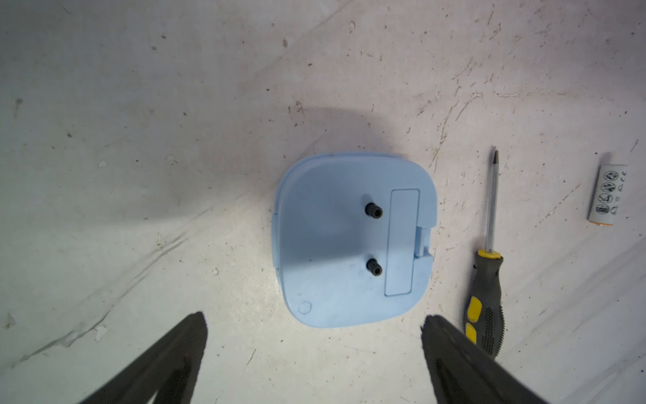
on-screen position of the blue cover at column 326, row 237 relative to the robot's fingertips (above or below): above
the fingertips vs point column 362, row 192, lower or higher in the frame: lower
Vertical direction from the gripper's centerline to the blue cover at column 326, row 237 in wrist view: up
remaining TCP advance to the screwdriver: 5.7 cm
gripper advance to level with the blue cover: 3.3 cm
